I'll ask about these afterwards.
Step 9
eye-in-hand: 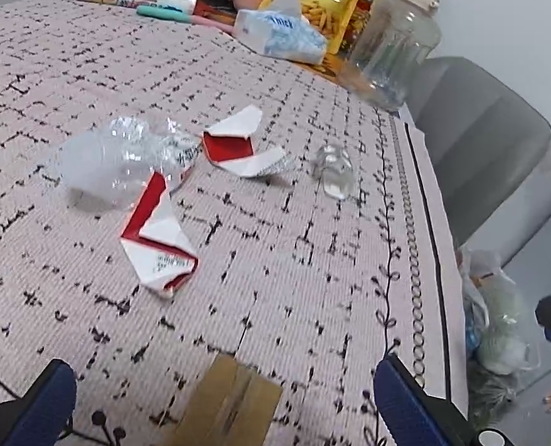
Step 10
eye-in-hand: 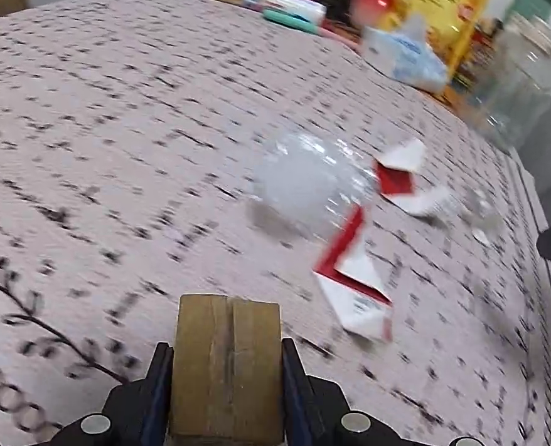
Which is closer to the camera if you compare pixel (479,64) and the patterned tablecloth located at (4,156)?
The patterned tablecloth located at (4,156).
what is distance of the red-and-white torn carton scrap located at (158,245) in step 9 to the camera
20.6 centimetres.
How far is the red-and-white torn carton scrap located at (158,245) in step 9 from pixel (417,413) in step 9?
16.2 centimetres.
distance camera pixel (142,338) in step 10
14.0 centimetres.
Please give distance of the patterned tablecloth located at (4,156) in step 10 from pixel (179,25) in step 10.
30.8 centimetres.
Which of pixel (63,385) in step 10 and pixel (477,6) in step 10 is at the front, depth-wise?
Pixel (63,385) in step 10.
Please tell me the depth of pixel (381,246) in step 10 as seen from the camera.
23.8 centimetres.
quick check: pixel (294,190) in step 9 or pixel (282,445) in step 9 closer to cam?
Pixel (282,445) in step 9.
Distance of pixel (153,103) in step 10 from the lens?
26.1 centimetres.
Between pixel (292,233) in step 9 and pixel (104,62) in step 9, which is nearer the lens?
Pixel (292,233) in step 9.
